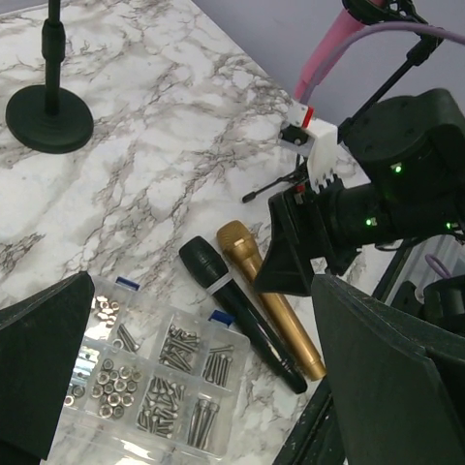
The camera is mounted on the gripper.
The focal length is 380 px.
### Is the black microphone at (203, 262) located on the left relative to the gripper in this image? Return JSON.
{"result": true}

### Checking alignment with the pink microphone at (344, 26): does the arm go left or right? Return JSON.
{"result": "right"}

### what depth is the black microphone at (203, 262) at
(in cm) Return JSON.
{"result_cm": 47.4}

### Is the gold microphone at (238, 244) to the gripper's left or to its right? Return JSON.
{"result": "right"}

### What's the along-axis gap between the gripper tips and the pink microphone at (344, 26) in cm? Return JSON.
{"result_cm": 38.2}

